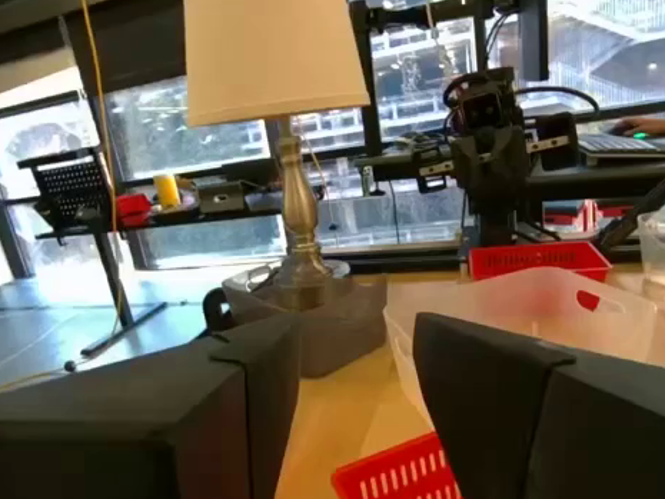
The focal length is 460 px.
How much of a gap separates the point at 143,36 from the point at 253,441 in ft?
12.875

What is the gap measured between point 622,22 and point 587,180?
2102 millimetres

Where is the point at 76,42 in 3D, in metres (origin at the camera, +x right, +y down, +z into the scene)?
(-1.965, -1.590, 3.472)

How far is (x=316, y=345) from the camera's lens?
52.9 cm

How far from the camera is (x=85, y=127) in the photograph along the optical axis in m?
3.811

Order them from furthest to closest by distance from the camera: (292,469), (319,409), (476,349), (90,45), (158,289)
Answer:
(158,289) > (90,45) > (319,409) > (292,469) > (476,349)

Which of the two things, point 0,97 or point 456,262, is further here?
point 0,97

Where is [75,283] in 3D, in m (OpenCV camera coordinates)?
(-2.433, 0.324, 4.266)

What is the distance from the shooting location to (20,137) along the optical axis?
3.993 metres

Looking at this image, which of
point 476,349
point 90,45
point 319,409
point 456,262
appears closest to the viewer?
point 476,349

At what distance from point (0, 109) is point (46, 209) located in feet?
7.150

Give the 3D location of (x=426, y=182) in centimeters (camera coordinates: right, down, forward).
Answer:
(12.5, -9.0, 62.5)

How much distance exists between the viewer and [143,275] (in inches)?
175.75

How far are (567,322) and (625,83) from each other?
9.163 ft

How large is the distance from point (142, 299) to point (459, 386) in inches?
157.42

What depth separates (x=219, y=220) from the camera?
237.9 centimetres

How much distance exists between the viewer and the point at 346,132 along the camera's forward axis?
262.9 centimetres

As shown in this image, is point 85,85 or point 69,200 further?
point 85,85

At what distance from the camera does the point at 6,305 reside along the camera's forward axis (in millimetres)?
4042

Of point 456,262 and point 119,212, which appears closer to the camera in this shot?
point 456,262

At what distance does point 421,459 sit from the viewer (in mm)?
303

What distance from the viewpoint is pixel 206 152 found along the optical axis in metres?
3.625

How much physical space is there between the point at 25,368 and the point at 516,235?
3014 millimetres
